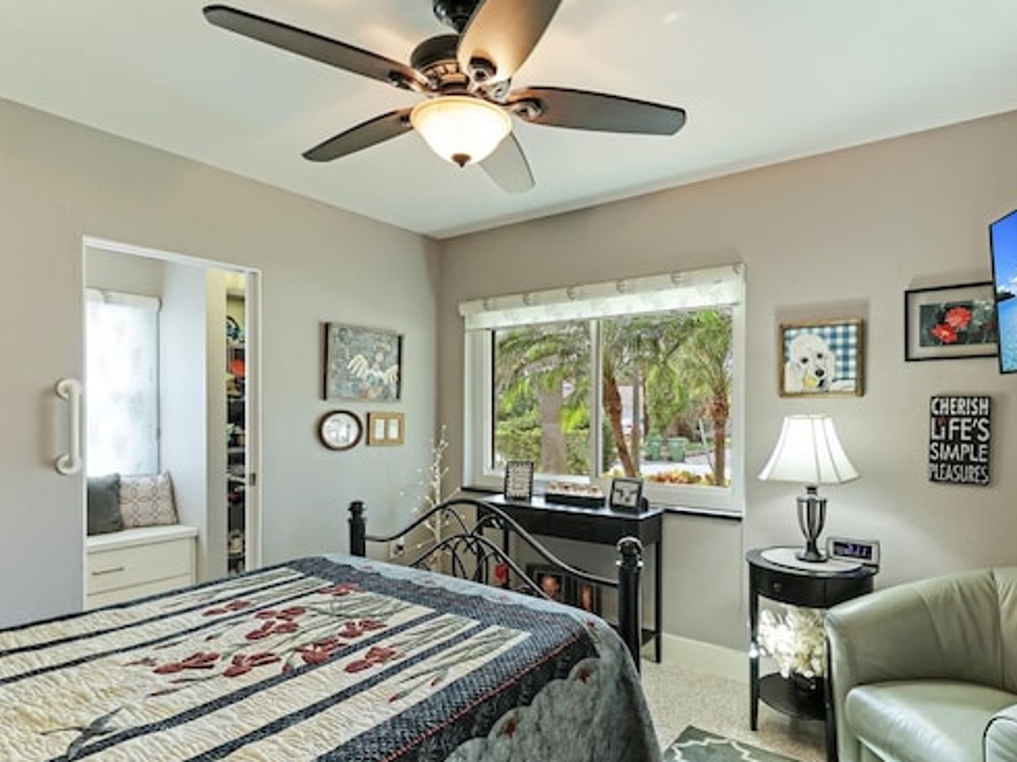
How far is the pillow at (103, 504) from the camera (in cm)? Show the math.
Edge pixels: (101, 476), (105, 534)
Physical span ≈ 34.4 cm
Span in pixels = √((105 − 101)² + (534 − 476)²) = 58 px
Focal length ≈ 620 px
Depth = focal length × physical span / span in pixels = 620 × 34.4 / 58 = 367.7 cm
